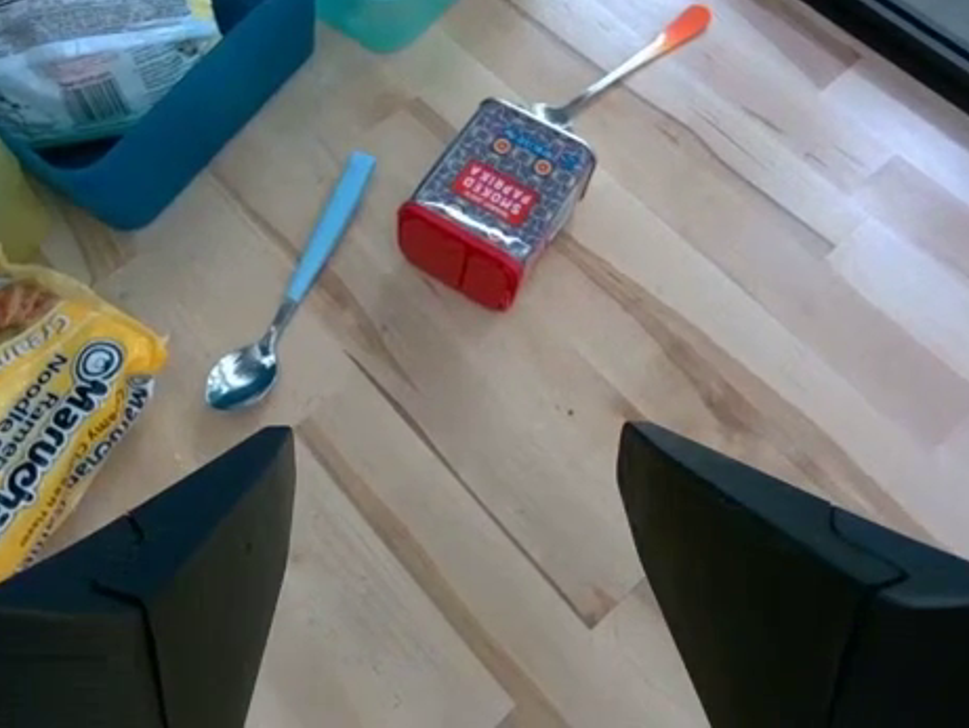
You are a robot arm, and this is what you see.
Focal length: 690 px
If the camera panned left, would the blue-handled spoon located at (244,373)'s distance from the centre of the view grow? Answer in JSON.
Answer:
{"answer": "no"}
Measuring distance in pixels from the image's bottom edge, which of the orange-handled spoon located at (688,26) or the blue-handled spoon located at (244,373) is closer? Answer in JSON.
Answer:
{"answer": "the blue-handled spoon"}
Say the blue-handled spoon located at (244,373) is blown leftward. Does it drift toward the middle or the edge of the image? Answer in JSON.
Answer:
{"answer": "the edge"}
Is the horizontal gap from the orange-handled spoon located at (688,26) to the right edge bigger than half the image width? Answer in JSON.
Answer:
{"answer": "no"}
If the arm reached for the image centre instead of the orange-handled spoon located at (688,26), which way would it be off from the orange-handled spoon located at (688,26), right or left? Answer in JSON.
Answer:
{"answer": "left"}
